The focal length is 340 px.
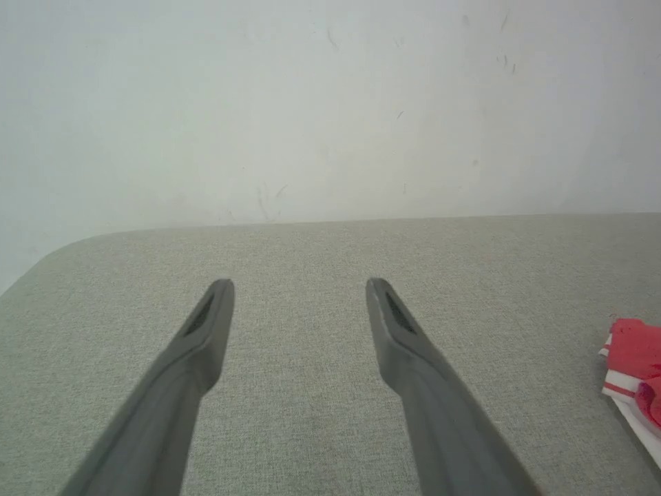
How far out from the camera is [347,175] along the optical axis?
0.613 metres

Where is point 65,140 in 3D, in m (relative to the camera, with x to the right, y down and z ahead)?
(-0.430, -0.175, 0.516)

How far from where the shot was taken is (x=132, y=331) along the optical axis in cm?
27.8

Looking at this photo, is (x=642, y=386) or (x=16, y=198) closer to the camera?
(x=642, y=386)

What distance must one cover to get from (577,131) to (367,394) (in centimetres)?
66.2

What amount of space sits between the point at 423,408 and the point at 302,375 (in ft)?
0.609

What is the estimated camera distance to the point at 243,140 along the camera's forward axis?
556 mm

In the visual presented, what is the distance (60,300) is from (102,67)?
0.357 metres

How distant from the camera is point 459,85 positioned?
555 mm

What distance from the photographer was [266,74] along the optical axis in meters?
0.506

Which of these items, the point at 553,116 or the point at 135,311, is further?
the point at 553,116

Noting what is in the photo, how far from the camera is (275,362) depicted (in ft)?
0.819

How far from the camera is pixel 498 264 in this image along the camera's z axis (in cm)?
36.7

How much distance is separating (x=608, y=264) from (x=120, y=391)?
478mm

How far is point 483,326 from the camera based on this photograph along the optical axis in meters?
0.286

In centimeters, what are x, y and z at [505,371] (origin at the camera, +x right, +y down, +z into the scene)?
(12.3, 8.8, 24.8)

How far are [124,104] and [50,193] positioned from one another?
22.3 cm

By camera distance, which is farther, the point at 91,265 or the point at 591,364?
the point at 91,265

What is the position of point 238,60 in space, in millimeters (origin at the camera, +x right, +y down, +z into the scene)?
(-137, -280, 491)

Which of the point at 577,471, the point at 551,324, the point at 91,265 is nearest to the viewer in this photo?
the point at 577,471

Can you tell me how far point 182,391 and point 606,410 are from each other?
0.277 metres

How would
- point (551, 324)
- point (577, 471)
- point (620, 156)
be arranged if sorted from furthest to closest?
point (620, 156) > point (551, 324) > point (577, 471)

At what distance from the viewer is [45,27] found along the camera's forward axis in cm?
43.1
